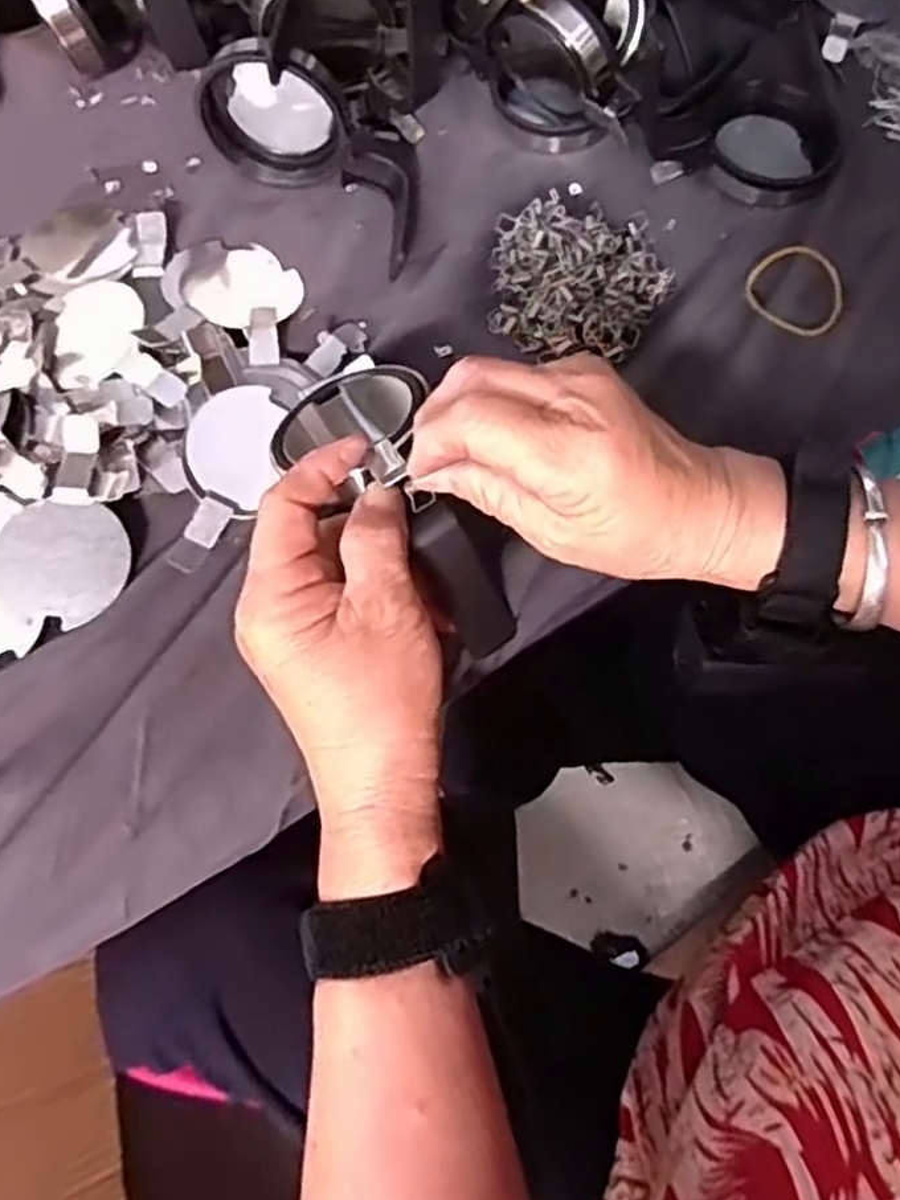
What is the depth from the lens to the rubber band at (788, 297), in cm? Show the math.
Opposite edges: (743, 292), (845, 292)
True span across the view ≈ 5.0 cm
Apparent span = 845 - 743 = 102 px
Focal length ≈ 880 px
Depth = focal length × true span / apparent span = 880 × 5.0 / 102 = 43.1 cm
